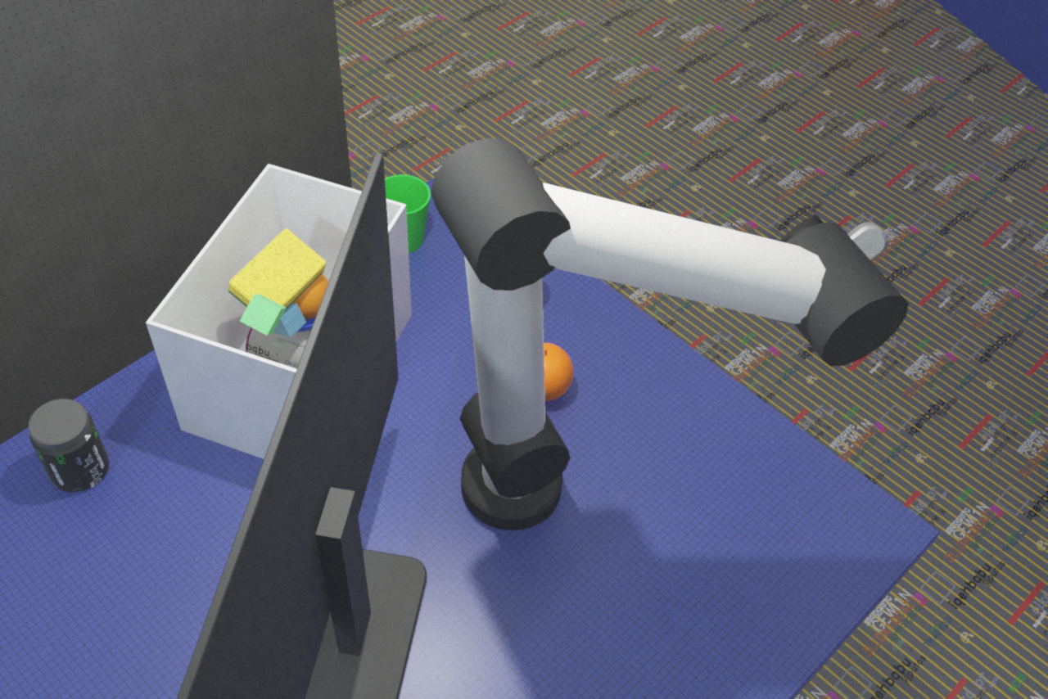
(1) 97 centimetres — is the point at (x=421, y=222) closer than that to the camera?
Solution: No.
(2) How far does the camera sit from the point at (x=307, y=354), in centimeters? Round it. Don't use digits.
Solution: One hundred one centimetres.
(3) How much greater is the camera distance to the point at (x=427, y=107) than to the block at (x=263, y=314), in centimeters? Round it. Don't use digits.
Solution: One hundred ninety-eight centimetres.
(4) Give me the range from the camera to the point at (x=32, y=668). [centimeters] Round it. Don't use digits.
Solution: One hundred thirty-one centimetres.
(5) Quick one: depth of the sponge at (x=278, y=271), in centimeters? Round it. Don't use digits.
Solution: One hundred forty-seven centimetres.
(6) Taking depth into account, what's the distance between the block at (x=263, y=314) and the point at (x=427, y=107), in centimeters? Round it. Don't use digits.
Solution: Two hundred nine centimetres.
